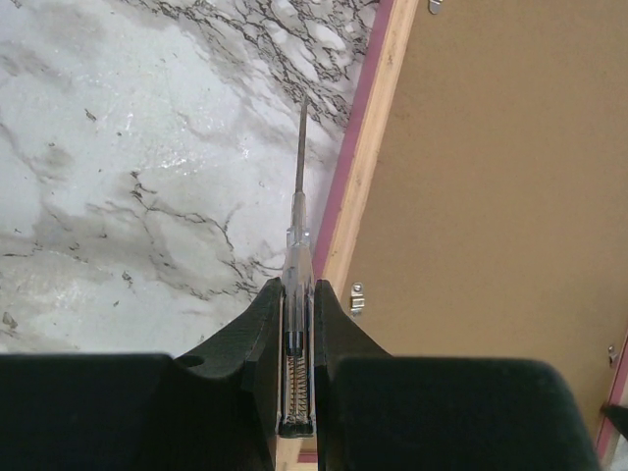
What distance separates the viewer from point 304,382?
10.7cm

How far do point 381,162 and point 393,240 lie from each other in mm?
51

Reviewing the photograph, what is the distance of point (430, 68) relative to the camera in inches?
9.51

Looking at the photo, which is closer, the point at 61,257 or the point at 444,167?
the point at 61,257

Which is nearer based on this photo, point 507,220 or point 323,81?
point 323,81

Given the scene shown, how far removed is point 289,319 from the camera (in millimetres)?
125

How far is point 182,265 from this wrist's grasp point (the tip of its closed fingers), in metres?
0.090

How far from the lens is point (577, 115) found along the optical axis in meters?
0.291

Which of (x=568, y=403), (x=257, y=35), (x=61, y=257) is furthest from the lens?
(x=257, y=35)

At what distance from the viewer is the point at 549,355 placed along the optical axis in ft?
1.051

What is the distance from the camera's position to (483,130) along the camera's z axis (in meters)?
0.264

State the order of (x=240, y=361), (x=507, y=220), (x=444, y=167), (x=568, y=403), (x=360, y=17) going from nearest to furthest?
1. (x=568, y=403)
2. (x=240, y=361)
3. (x=360, y=17)
4. (x=444, y=167)
5. (x=507, y=220)

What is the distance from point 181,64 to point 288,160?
0.075 m

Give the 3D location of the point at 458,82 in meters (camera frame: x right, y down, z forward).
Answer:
(0.093, -0.103, 0.251)

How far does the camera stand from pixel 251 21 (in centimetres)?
20.6

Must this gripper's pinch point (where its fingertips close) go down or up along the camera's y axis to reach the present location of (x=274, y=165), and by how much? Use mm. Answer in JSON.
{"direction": "up", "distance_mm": 62}

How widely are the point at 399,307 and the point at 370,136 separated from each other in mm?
114

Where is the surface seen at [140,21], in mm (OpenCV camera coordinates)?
(-87, -108, 187)

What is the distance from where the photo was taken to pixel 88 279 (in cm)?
19.3

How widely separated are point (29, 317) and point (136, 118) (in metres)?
0.111

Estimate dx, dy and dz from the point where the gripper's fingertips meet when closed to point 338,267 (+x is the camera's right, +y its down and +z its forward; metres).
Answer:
(0.019, -0.003, 0.079)

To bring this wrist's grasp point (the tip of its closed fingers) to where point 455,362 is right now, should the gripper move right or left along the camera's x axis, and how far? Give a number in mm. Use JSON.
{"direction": "right", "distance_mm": 19}

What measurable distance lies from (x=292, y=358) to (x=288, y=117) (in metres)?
0.150

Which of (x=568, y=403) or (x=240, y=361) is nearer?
(x=568, y=403)

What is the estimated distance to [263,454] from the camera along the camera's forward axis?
0.087m

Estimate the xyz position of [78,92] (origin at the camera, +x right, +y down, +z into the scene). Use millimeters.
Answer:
(-113, -70, 181)

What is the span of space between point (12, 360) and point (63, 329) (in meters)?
0.190
